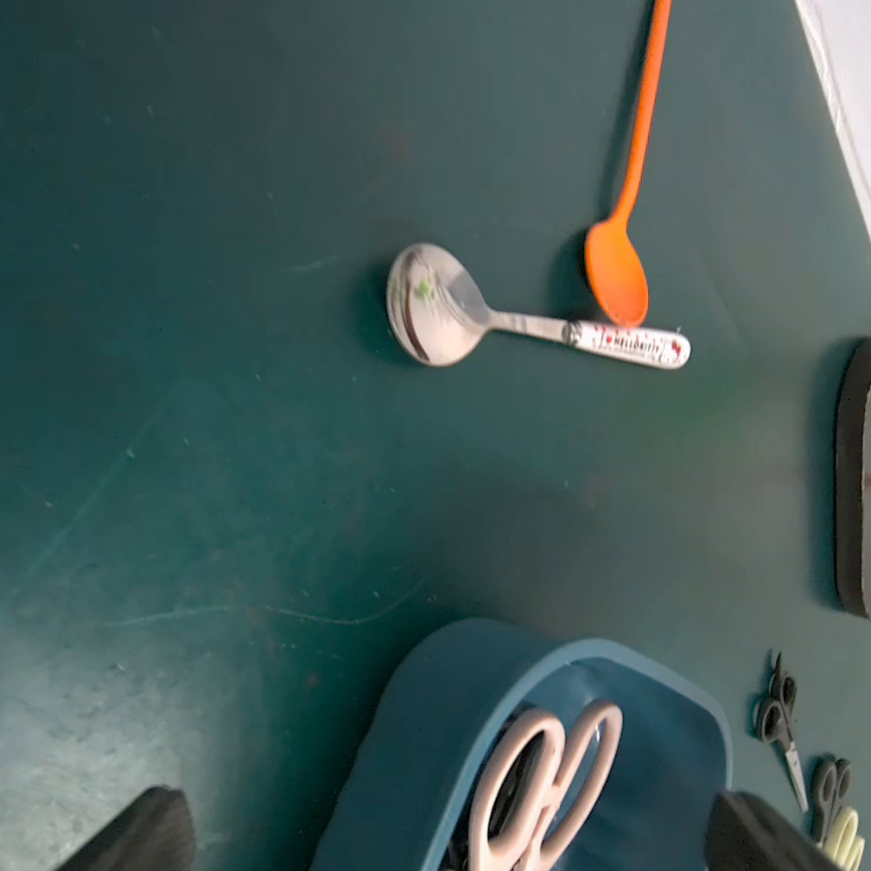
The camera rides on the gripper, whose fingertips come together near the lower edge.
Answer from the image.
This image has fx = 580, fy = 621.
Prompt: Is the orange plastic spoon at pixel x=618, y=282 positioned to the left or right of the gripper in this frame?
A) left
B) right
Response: B) right

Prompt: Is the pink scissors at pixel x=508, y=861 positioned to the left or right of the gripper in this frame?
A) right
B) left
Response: A) right

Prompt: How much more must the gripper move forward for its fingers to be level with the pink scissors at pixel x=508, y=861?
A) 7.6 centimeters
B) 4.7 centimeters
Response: A) 7.6 centimeters

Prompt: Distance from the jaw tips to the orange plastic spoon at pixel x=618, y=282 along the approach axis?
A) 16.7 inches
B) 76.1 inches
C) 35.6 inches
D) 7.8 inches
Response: D) 7.8 inches

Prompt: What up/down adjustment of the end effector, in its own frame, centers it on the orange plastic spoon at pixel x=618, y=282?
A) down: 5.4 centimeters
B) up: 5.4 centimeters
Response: B) up: 5.4 centimeters

